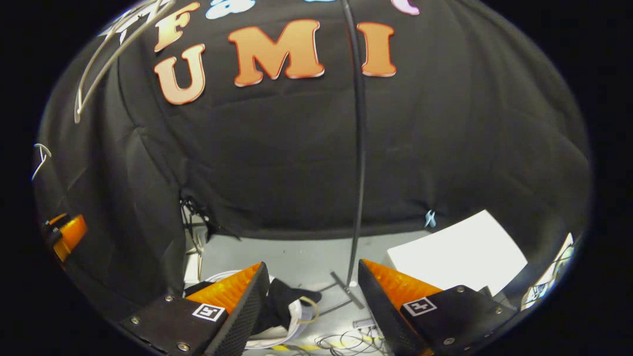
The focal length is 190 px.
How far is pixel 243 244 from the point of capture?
123.3 cm

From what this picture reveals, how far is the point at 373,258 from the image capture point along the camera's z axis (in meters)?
1.11

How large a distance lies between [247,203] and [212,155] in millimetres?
389

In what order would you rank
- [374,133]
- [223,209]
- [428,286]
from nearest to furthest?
[428,286] < [374,133] < [223,209]

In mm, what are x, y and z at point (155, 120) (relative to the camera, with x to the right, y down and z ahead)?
(-845, -351, 668)

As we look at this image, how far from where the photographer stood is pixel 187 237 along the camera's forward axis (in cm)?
104.1

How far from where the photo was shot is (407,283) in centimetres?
10.0

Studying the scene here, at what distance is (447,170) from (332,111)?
79.1cm

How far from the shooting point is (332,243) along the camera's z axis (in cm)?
125.2

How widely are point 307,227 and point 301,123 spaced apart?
0.78 metres

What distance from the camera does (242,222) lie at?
115.0cm

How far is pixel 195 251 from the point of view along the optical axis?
3.449 ft

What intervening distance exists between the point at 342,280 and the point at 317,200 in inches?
23.95

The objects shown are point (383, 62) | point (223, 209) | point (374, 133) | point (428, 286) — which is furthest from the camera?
point (223, 209)

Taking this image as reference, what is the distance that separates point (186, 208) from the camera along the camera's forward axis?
0.99 m

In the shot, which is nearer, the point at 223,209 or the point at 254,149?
the point at 254,149

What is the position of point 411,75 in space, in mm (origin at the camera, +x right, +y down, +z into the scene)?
(438, -522, 645)

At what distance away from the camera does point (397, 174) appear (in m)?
0.94

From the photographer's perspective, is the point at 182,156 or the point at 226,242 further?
the point at 226,242

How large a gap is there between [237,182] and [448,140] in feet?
3.92

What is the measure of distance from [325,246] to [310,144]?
83.2 cm

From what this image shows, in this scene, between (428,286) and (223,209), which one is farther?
(223,209)

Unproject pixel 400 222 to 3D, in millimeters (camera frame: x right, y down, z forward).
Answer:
(572, 339, 1154)
